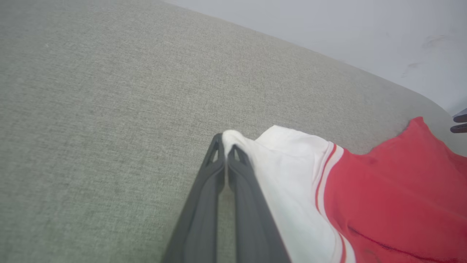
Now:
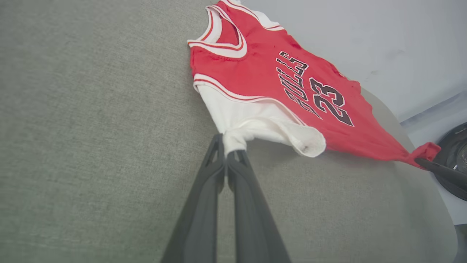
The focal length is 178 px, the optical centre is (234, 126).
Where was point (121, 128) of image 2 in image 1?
[78, 244]
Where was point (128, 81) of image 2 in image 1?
[91, 164]
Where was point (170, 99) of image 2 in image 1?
[151, 178]
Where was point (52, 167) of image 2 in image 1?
out of view
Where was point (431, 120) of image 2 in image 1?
out of view
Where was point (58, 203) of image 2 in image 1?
out of view
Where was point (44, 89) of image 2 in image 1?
out of view
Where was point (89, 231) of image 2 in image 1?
out of view
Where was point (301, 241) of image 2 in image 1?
out of view
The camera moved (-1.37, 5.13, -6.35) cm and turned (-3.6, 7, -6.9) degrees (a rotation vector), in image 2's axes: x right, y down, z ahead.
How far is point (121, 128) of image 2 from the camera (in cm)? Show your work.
Match in image 1: (78, 244)
Lens distortion: too large to triangulate
Estimated depth ≈ 15.6 cm
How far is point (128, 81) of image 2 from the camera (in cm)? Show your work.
Match in image 1: (91, 164)
Lens distortion: too large to triangulate
Estimated depth ≈ 17.6 cm
